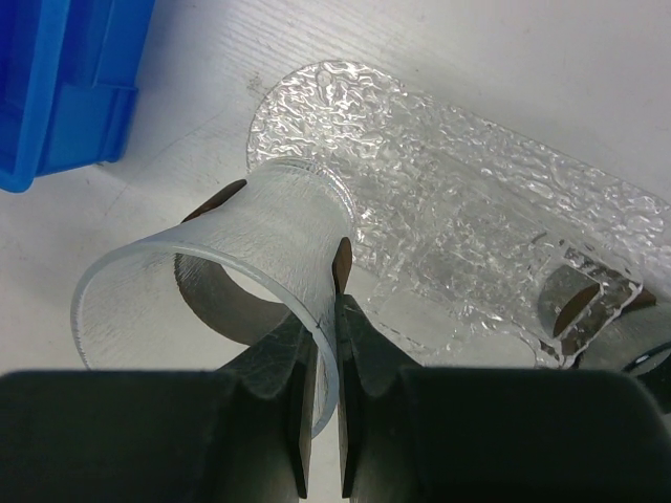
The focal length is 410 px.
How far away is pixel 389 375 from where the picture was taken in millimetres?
74

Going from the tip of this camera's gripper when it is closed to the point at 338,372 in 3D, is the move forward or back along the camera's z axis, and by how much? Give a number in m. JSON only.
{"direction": "back", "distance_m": 0.035}

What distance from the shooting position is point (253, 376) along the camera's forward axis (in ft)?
0.24

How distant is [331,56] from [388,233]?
0.11 m

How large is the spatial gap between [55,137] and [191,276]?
0.12 metres

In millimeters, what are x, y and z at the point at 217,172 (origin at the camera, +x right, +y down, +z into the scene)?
(-78, -52, 276)

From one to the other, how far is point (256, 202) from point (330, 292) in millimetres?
43

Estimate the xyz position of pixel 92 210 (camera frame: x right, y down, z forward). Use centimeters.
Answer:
(-17.6, -2.9, 29.9)

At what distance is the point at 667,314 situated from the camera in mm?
179

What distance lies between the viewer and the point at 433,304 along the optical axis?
287 millimetres

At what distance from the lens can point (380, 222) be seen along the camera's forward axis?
27.2cm

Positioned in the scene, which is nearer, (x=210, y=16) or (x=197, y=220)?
(x=197, y=220)

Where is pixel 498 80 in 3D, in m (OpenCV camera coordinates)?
(0.094, -0.097, 0.234)

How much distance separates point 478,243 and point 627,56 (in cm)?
12.9

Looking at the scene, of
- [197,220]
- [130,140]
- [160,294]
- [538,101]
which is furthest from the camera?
[130,140]

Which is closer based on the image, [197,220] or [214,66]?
[197,220]

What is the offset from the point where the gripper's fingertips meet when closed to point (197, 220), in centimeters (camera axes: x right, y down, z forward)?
(-4.0, -2.8, -2.0)

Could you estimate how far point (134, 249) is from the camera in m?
0.11

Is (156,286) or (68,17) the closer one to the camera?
(156,286)

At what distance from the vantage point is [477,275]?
27.5 centimetres

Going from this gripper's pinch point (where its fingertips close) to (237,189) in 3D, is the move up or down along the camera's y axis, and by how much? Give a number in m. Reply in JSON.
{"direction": "up", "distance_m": 0.043}

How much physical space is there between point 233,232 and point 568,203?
0.22 meters

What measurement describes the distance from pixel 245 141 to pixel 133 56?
0.08m

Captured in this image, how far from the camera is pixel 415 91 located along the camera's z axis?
0.24 meters

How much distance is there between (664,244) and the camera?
252 mm

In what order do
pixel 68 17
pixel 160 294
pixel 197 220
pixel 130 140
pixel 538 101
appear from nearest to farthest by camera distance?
pixel 197 220 < pixel 160 294 < pixel 68 17 < pixel 538 101 < pixel 130 140

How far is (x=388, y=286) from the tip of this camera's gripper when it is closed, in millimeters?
144
